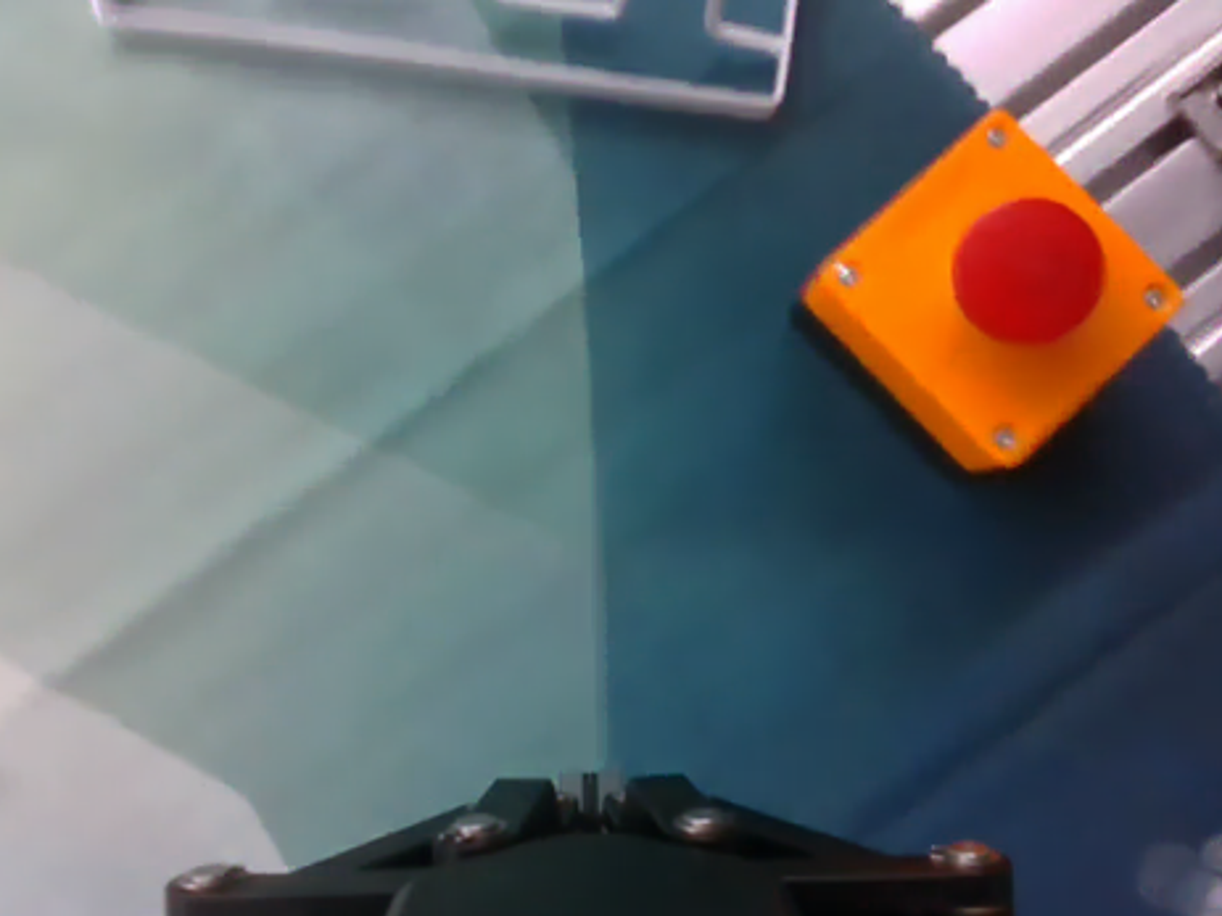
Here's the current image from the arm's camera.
lens-to-orange block distance: 0.336 m
the orange block grip opening: 0.078 m
